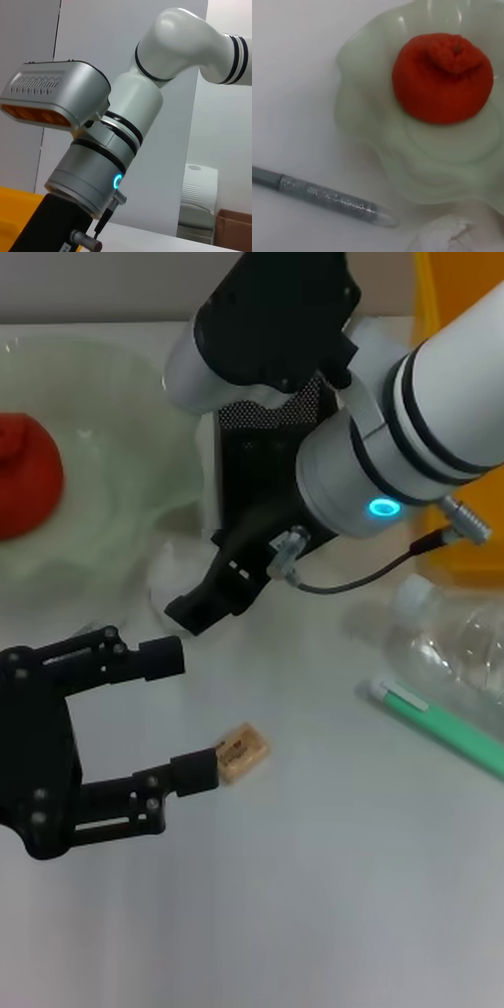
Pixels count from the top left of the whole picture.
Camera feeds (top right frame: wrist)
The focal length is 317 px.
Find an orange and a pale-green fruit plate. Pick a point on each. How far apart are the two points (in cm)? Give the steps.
Orange: pixel (441, 78), depth ≈ 26.0 cm
Pale-green fruit plate: pixel (369, 105), depth ≈ 28.2 cm
Offset across the image ≈ 6.2 cm
Depth offset = 28.2 − 26.0 = 2.2 cm
Total distance = √(offset across the image² + depth offset²) = √(6.2² + 2.2²) = 6.6 cm
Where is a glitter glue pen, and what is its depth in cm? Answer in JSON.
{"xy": [318, 194], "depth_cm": 24.6}
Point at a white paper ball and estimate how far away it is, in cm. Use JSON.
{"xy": [444, 237], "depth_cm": 23.8}
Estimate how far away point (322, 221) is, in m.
0.246
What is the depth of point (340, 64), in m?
0.268
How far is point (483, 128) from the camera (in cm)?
28.9
